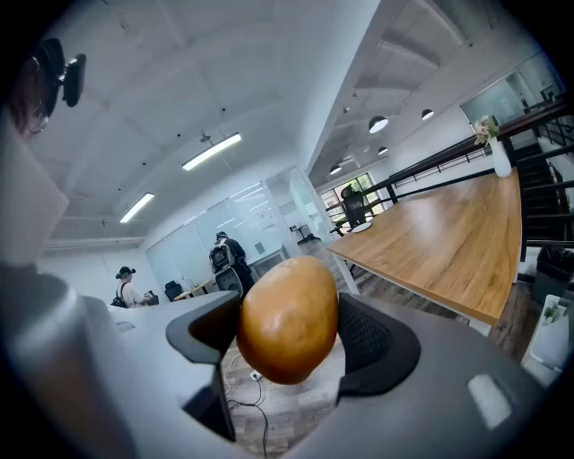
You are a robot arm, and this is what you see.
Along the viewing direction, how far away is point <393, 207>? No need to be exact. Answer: roughly 99 cm
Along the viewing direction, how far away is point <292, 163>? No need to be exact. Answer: roughly 336 cm
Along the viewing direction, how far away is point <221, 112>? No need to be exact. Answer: roughly 203 cm
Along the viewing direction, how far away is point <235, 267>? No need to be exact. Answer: roughly 179 cm
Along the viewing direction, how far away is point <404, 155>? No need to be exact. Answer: roughly 448 cm
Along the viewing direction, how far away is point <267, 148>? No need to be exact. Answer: roughly 333 cm
